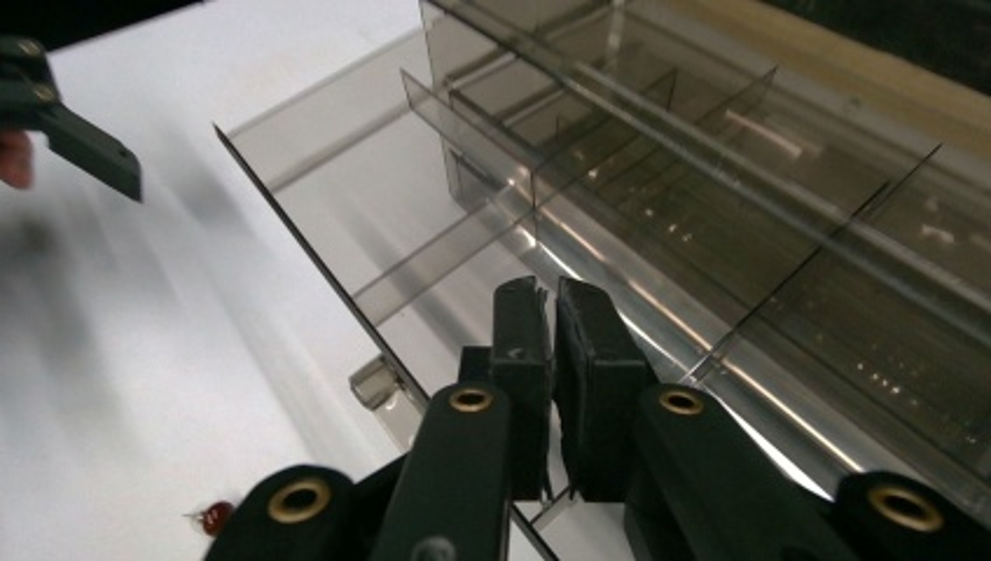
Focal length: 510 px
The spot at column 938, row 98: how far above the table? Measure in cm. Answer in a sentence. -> The spot at column 938, row 98 is 7.0 centimeters above the table.
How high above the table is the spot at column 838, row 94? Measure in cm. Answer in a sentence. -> The spot at column 838, row 94 is 5.8 centimeters above the table.
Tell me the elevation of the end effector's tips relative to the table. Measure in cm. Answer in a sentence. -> The fingertips are 9.9 centimeters off the table.
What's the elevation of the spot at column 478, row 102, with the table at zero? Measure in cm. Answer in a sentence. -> Measured up from the table, the spot at column 478, row 102 is at 7.1 centimeters.
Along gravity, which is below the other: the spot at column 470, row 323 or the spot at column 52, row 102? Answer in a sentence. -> Of the spot at column 470, row 323 and the spot at column 52, row 102, the spot at column 470, row 323 is lower.
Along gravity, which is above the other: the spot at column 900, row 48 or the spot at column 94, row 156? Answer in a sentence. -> Of the spot at column 900, row 48 and the spot at column 94, row 156, the spot at column 900, row 48 is higher.
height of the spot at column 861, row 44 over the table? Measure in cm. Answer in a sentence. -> Measured up from the table, the spot at column 861, row 44 is at 7.8 centimeters.
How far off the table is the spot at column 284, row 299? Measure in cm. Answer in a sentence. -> Measured up from the table, the spot at column 284, row 299 is at 0.0 centimeters.
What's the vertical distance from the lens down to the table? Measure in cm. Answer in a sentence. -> The camera is 19.6 centimeters above the table.
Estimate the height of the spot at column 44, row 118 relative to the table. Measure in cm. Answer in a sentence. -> Measured up from the table, the spot at column 44, row 118 is at 7.4 centimeters.
